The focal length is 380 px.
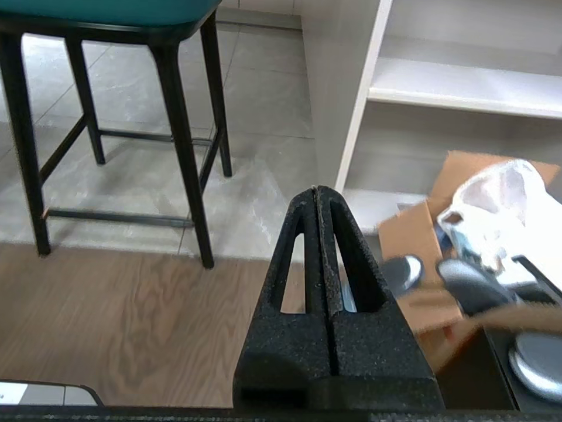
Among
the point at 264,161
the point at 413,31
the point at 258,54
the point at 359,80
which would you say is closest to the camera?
the point at 359,80

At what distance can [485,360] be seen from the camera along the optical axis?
1.891ft

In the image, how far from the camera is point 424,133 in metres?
1.140

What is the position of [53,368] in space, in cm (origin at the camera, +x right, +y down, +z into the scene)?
(-44.3, 30.8, 73.0)

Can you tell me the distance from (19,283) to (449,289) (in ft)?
3.009

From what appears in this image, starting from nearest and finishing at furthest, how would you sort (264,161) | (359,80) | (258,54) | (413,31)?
1. (359,80)
2. (413,31)
3. (264,161)
4. (258,54)

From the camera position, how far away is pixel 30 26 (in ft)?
1.870

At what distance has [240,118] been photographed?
1.499 m

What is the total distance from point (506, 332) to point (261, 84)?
1.474m

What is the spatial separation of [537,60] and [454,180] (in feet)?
1.345

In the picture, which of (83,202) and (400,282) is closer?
(400,282)

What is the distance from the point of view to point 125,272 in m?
0.912

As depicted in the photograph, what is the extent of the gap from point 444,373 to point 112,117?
4.473 ft

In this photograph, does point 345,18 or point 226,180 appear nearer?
point 345,18

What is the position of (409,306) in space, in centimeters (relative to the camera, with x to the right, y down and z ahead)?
(24.1, 17.8, 69.7)

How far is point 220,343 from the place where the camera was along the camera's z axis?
79.7 cm

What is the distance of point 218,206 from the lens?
1.116 metres

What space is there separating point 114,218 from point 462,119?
99.4 centimetres

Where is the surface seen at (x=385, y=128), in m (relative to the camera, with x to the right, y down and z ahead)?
(0.318, -0.251, 1.135)

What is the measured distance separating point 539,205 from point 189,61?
167.5 cm

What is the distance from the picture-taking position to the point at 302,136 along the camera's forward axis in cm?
144.4

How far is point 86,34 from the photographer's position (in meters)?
0.576

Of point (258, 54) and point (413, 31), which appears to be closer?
point (413, 31)
